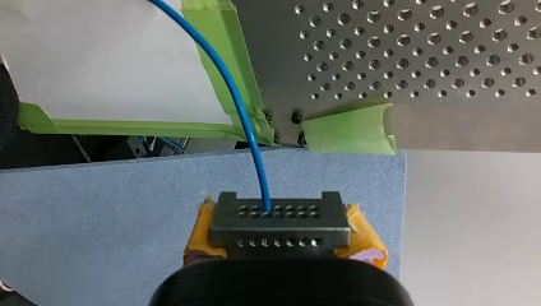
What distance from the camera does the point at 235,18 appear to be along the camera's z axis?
0.955 feet

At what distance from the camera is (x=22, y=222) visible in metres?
0.51

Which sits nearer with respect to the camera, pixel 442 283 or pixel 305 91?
pixel 305 91

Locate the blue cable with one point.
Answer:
(246,121)

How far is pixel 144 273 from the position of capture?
1.913 ft

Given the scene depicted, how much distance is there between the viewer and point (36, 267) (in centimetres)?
59.5

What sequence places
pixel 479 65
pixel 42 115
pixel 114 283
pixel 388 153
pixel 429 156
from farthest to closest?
pixel 429 156 > pixel 114 283 > pixel 42 115 > pixel 388 153 > pixel 479 65

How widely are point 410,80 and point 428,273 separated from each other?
52.6cm

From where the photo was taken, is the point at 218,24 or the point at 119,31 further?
the point at 119,31

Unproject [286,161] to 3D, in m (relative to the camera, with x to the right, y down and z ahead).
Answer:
(0.015, -0.003, 0.407)

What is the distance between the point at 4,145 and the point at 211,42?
0.30m

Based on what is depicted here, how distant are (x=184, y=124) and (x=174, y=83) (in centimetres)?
6.3

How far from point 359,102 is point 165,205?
0.876ft

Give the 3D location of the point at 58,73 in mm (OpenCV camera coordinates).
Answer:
(-223, -94, 401)

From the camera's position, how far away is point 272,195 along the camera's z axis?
445 mm

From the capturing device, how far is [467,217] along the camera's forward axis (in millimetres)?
735

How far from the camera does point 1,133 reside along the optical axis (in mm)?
439

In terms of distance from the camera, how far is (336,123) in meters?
0.34
